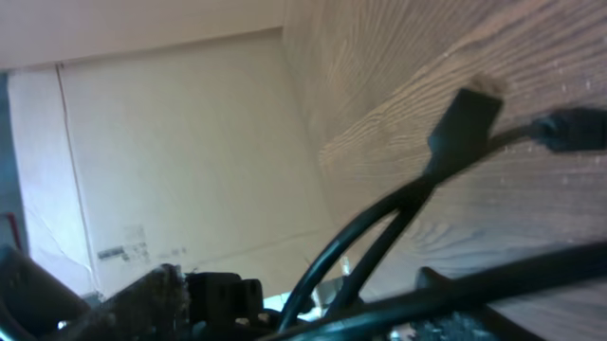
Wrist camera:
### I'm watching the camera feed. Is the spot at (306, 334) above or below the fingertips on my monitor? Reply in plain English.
In the photo, the spot at (306, 334) is below the fingertips.

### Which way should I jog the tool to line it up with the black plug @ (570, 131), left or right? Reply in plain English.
To reach the black plug @ (570, 131), the hand has to go right.

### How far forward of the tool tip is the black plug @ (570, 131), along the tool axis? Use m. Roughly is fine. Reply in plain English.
Only counting the approach direction, the black plug @ (570, 131) is forward of the fingertip plane by 0.11 meters.

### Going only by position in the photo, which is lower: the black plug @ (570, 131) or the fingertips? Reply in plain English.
In the photo, the fingertips appear lower than the black plug @ (570, 131).

